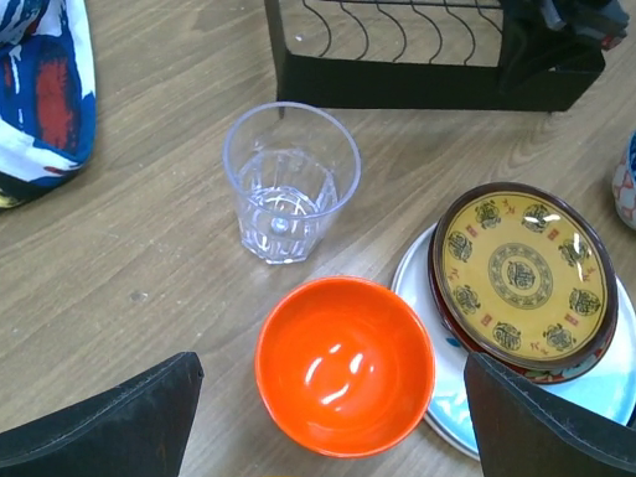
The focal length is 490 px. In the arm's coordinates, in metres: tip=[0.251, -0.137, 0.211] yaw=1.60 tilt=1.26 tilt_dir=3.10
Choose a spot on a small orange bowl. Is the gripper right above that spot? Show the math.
Small orange bowl: pixel (345, 367)
Where the gripper would land: (290, 425)
Offset right in the image ≈ 0.037 m
Offset up in the image ≈ 0.042 m
Image right, in the arm's axes = (cos(yaw), sin(yaw)) = (cos(1.60), sin(1.60)) = (-0.029, 1.000)
Image up, in the arm's axes = (-sin(yaw), cos(yaw)) = (-1.000, -0.029)
Move = offset right × image right + offset up × image up = 0.037 × (-0.029, 1.000) + 0.042 × (-1.000, -0.029) = (-0.043, 0.036) m
Target = tip + move = (0.251, -0.137) + (-0.043, 0.036) = (0.208, -0.101) m
Length of the move = √((-0.043)² + 0.036²) = 0.056 m
Lined up (within 0.02 m)? 0.056 ≥ 0.02, so no
